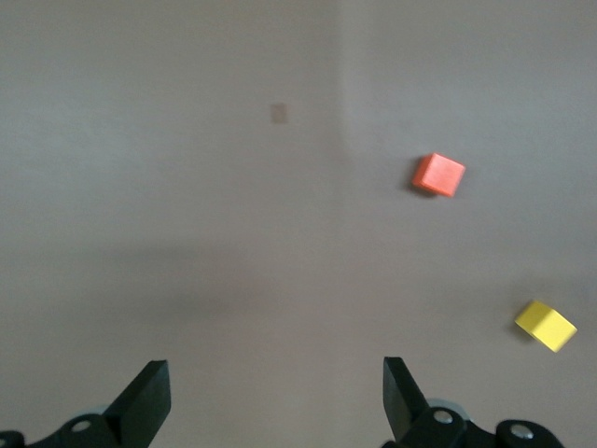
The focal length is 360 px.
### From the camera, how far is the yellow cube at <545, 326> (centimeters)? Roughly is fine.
56 cm

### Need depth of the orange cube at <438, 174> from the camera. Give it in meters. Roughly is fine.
0.53 m

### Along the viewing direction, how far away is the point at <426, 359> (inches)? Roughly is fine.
24 in

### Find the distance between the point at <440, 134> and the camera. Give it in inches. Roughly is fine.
22 in

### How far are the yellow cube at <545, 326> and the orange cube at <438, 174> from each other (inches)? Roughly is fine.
12 in

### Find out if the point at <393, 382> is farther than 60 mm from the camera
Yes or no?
Yes

